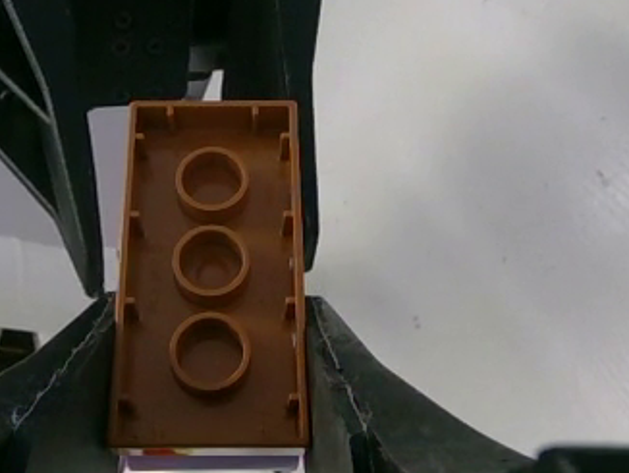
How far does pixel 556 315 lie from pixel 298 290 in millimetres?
324

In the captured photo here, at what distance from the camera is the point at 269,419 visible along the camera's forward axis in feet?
0.400

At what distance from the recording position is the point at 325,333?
119 millimetres

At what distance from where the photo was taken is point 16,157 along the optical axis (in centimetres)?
17.7

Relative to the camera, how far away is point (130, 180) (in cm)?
13.4

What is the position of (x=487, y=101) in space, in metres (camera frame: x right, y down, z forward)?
(0.104, -0.083, 0.473)

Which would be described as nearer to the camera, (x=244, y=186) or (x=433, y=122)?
(x=244, y=186)

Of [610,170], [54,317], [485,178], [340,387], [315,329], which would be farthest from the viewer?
[54,317]

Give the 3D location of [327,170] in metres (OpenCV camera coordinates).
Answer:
(0.009, -0.052, 0.608)

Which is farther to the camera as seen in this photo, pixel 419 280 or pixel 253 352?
pixel 419 280

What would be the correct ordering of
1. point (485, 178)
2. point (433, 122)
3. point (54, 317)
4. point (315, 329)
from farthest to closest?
point (54, 317) > point (433, 122) > point (485, 178) > point (315, 329)

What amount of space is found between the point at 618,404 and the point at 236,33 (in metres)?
0.296

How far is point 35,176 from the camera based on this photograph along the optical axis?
18.1 cm

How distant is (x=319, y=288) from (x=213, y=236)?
0.476 meters

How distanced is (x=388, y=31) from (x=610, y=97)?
0.195 meters

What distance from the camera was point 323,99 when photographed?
24.22 inches

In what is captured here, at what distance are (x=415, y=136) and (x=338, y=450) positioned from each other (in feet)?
1.492

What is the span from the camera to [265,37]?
17.5 cm

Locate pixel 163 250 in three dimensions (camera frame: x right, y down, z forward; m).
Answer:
(-0.027, 0.002, 0.133)

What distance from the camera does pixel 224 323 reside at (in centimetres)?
12.5

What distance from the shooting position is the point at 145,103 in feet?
0.458

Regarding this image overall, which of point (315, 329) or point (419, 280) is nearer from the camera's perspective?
point (315, 329)
